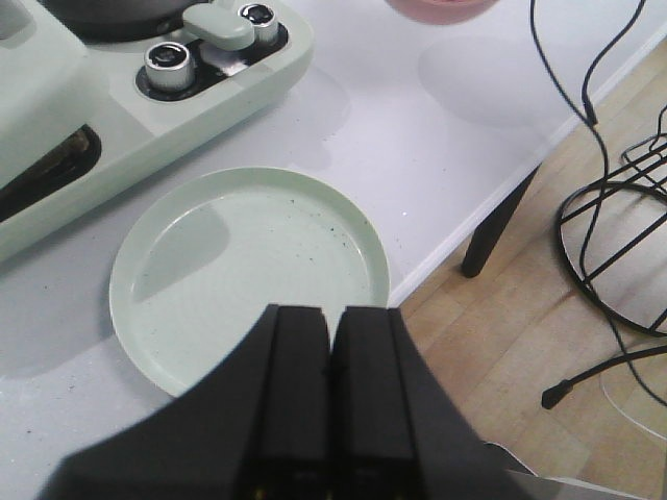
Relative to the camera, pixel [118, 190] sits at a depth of 14.3 inches.
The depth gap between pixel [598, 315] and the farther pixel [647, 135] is 14.5 inches.
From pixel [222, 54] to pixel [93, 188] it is 5.7 inches.
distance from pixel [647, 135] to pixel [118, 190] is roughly 67.4 inches
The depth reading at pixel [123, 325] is 12.6 inches.
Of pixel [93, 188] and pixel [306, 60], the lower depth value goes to pixel [93, 188].
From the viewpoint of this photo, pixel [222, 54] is 15.8 inches away.
